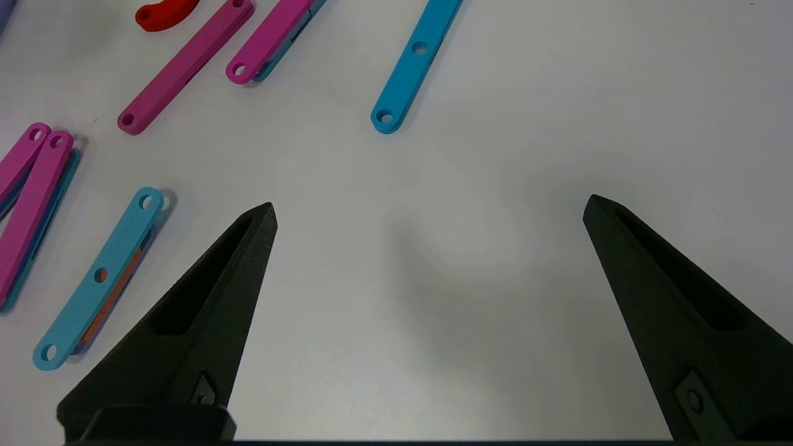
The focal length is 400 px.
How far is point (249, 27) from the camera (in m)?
0.285
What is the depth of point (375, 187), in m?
0.236
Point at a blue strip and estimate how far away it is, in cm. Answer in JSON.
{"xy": [417, 57], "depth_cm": 24.7}
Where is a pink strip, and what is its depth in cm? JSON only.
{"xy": [202, 42], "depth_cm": 27.8}
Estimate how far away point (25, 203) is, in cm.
26.1
